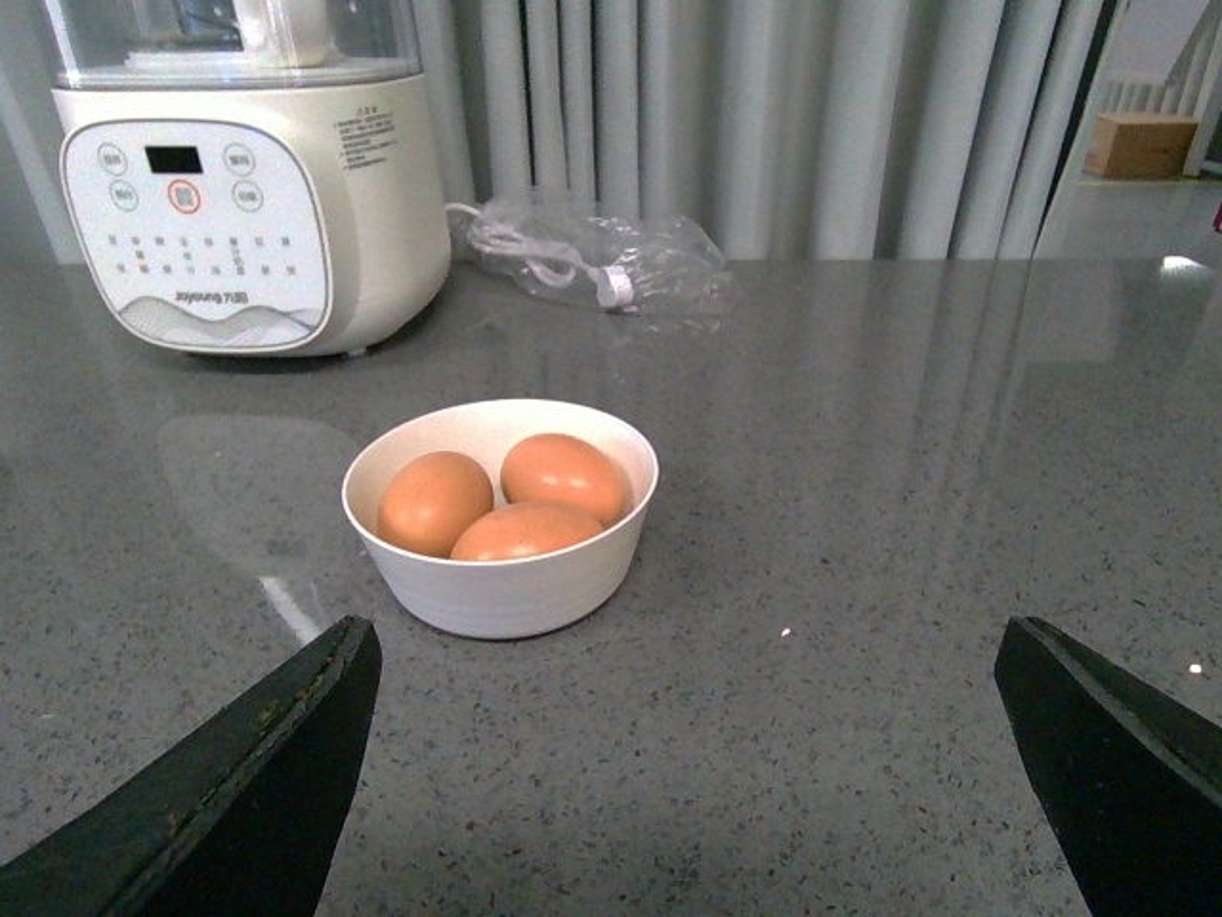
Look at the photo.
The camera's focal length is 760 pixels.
If only the left half of the picture were kept, would the white machine at x=252, y=180 be cropped out? -> no
Of the left or right border of the picture, which does the white machine at x=252, y=180 sit nearer to? -> left
